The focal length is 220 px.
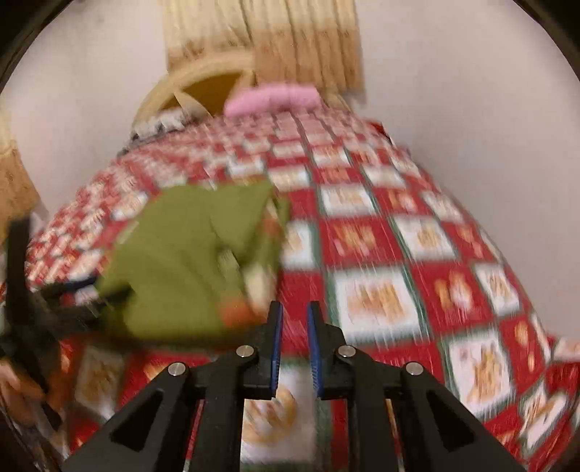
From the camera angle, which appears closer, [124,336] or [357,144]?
[124,336]

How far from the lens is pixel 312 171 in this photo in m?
0.413

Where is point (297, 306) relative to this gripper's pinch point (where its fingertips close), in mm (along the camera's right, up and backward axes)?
(4, -15, -64)

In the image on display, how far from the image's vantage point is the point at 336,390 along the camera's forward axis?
0.205ft

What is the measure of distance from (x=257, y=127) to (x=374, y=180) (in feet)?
2.145

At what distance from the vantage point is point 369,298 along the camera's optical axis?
19.3 cm

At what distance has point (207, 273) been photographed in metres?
0.190

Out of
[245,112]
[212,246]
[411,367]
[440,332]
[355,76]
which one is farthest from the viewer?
[355,76]

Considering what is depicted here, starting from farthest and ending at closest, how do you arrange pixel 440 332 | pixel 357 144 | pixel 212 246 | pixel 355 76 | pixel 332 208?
pixel 355 76 → pixel 357 144 → pixel 332 208 → pixel 212 246 → pixel 440 332

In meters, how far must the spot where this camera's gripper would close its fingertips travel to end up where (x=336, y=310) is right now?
0.070

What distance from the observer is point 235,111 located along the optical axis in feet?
3.391

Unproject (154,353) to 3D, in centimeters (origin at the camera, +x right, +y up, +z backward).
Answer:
(-12.8, -9.7, -16.1)

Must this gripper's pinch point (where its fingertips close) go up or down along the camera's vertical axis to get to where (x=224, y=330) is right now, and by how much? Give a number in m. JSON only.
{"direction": "down", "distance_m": 0.025}

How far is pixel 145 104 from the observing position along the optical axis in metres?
1.295

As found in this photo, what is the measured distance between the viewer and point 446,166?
1.224 metres

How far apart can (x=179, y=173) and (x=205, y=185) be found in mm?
169

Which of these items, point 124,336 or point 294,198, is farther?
point 294,198

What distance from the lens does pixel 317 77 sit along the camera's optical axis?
123.4cm

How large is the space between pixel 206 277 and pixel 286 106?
1160mm

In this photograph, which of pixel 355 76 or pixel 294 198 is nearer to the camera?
pixel 294 198

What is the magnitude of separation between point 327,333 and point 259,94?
1.311 metres

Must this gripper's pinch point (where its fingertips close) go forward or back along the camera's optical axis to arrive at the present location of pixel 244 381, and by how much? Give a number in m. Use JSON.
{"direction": "back", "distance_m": 0.064}

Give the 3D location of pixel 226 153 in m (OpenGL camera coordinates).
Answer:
(-0.188, 0.276, -0.583)

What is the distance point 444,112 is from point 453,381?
169.0cm

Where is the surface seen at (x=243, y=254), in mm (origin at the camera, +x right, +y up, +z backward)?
(-45, -5, -205)

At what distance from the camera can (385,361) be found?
14.4 centimetres

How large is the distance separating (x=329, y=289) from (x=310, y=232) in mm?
93
